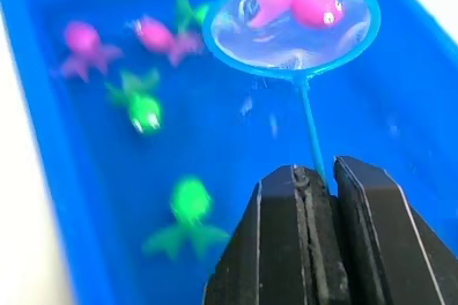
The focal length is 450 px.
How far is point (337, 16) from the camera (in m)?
0.19
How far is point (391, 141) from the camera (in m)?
0.26
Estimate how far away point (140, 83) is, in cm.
24.8
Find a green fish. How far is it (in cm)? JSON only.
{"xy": [143, 109], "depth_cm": 23.1}
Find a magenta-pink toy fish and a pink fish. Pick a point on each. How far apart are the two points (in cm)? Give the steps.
Magenta-pink toy fish: pixel (82, 39), depth ≈ 25.4 cm
Pink fish: pixel (154, 35), depth ≈ 25.9 cm
Offset in the image plane ≈ 3.9 cm
Depth offset = 25.9 − 25.4 = 0.5 cm
Straight-line distance = √(offset in the image plane² + depth offset²) = √(3.9² + 0.5²) = 3.9 cm
